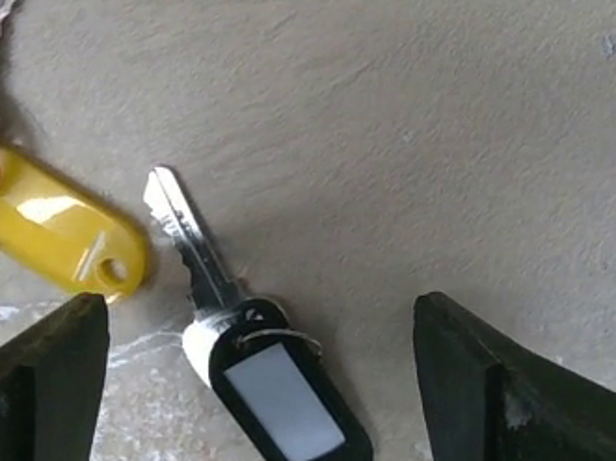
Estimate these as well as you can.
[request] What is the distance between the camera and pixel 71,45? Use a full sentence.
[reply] Relative to the camera, pixel 71,45 sits at a depth of 15 centimeters.
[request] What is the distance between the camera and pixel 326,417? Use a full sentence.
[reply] Relative to the camera, pixel 326,417 sits at a depth of 16 centimeters.
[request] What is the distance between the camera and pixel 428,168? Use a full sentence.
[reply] Relative to the camera, pixel 428,168 sits at a depth of 15 centimeters.
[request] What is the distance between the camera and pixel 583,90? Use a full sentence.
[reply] Relative to the camera, pixel 583,90 sits at a depth of 14 centimeters.
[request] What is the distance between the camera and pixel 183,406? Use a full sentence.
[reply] Relative to the camera, pixel 183,406 sits at a depth of 17 centimeters.
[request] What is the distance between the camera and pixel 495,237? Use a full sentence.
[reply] Relative to the camera, pixel 495,237 sits at a depth of 15 centimeters.
